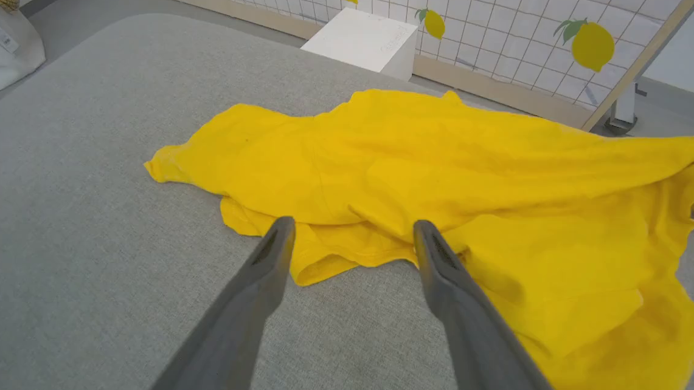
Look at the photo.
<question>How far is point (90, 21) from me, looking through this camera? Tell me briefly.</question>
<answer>The camera is 1178 millimetres from point (90, 21).</answer>
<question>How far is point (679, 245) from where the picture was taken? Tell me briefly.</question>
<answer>Close to 193 millimetres.</answer>
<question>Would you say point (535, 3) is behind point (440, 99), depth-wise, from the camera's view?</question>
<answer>yes</answer>
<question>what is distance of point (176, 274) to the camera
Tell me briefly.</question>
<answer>I'd estimate 216 millimetres.</answer>
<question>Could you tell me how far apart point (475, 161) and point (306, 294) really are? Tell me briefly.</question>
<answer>About 159 millimetres, straight-line.</answer>
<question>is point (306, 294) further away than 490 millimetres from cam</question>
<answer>no</answer>
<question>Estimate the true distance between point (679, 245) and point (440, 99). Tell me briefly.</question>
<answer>197 millimetres</answer>
